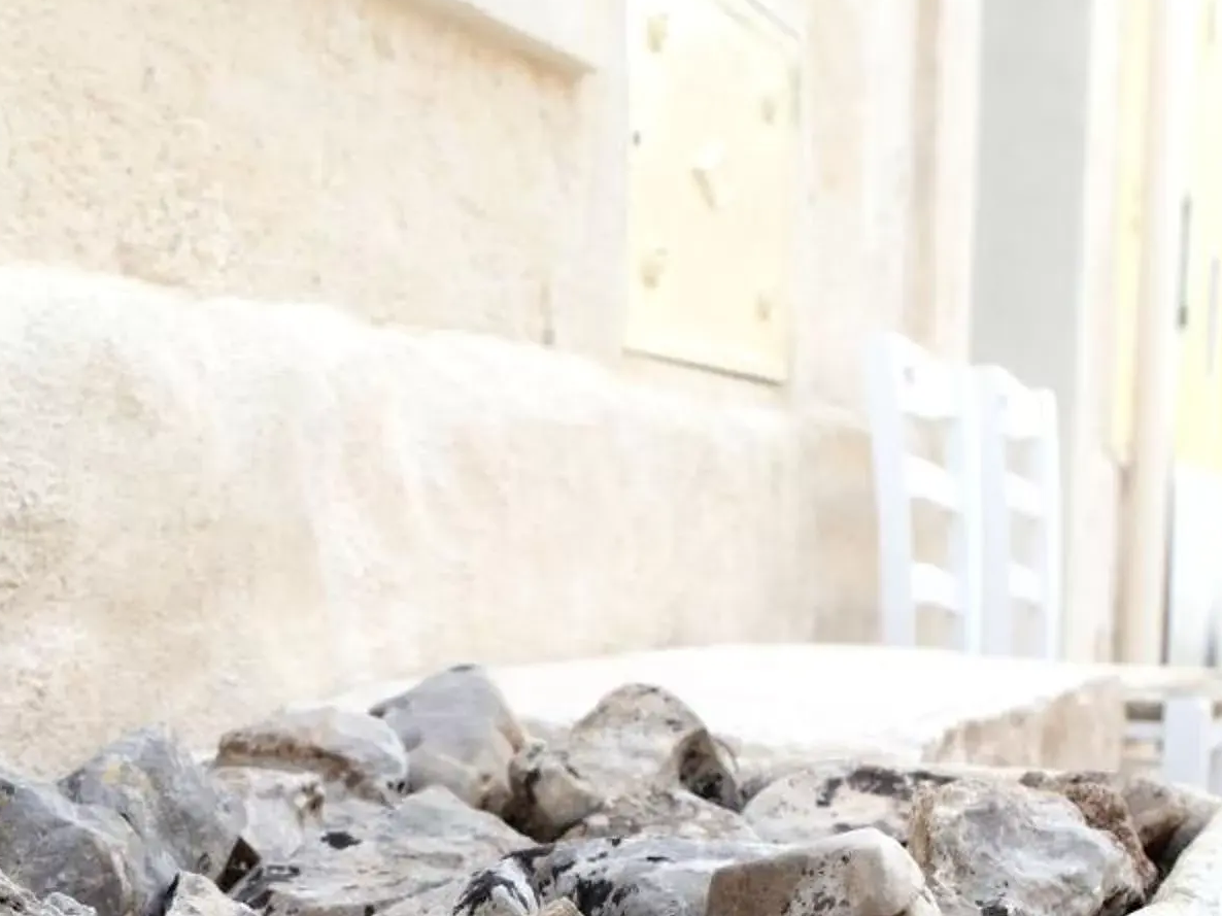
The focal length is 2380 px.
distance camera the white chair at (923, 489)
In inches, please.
Roughly 119 in.
